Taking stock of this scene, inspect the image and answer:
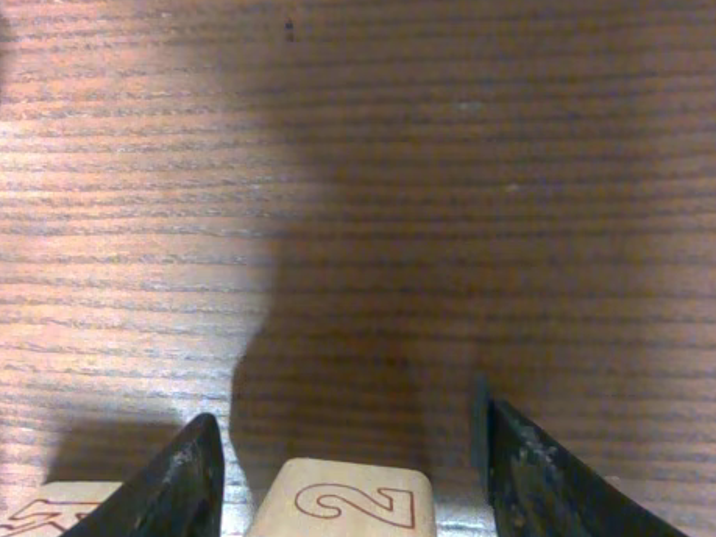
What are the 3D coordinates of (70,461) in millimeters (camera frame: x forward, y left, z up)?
(108, 63, -42)

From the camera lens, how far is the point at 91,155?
10.5cm

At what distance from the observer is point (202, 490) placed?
81 millimetres

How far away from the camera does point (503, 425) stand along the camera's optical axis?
0.09 meters

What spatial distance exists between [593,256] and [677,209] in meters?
0.02

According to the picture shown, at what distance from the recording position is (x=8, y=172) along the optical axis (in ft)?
0.35

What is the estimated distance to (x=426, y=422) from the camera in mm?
100

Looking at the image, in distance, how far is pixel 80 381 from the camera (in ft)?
0.35

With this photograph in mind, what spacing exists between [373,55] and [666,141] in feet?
0.19

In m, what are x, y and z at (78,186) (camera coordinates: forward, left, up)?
(0.106, 0.060, 0.017)

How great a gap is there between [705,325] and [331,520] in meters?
0.08

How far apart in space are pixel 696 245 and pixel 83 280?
122mm

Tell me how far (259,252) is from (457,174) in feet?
0.14

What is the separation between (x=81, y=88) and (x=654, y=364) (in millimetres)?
127

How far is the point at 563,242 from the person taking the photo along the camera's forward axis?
0.317 ft

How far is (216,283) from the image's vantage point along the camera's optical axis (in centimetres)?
10.3

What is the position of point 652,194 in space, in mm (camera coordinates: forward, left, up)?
(95, -54, 14)

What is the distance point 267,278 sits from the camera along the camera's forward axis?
10.2 cm
